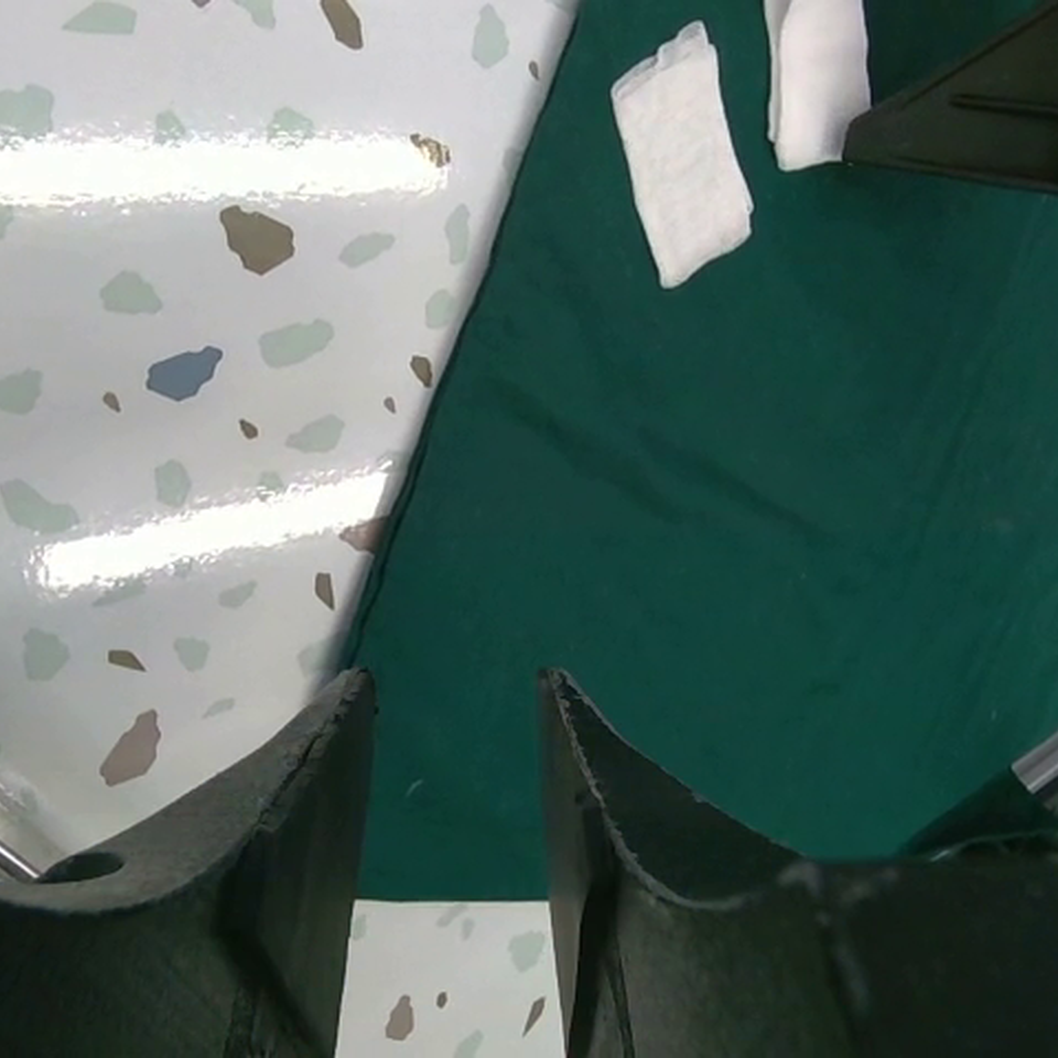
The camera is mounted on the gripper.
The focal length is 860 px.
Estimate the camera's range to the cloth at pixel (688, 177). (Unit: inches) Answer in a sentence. Looking through the camera, the cloth at pixel (688, 177) is about 11.2 inches away.
